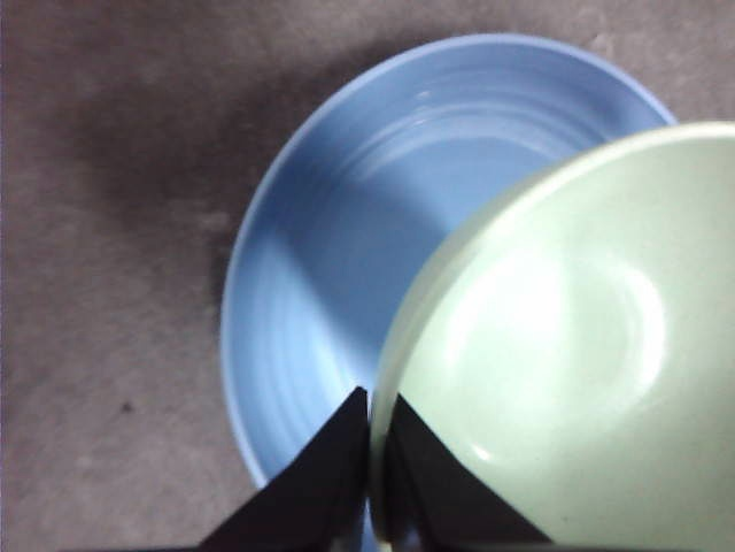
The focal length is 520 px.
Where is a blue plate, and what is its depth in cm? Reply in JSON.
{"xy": [457, 117], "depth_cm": 19.3}
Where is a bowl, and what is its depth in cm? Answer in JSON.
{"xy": [559, 345], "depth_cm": 14.7}
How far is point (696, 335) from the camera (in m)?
0.146
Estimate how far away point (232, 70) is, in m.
0.179
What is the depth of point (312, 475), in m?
0.083
